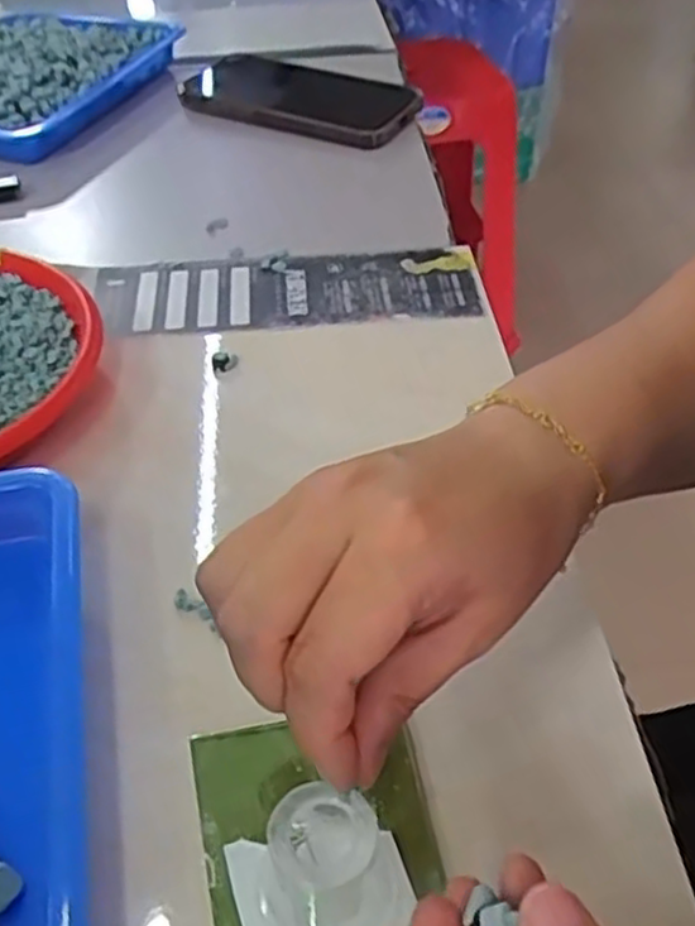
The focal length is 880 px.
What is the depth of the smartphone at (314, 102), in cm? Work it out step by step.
Edge pixels: (187, 78), (411, 122)
True span across the line of sight ≈ 16.0 cm
Apparent span = √((411 - 187)² + (122 - 78)²) = 228 px
Depth = focal length × true span / apparent span = 880 × 16.0 / 228 = 61.8 cm
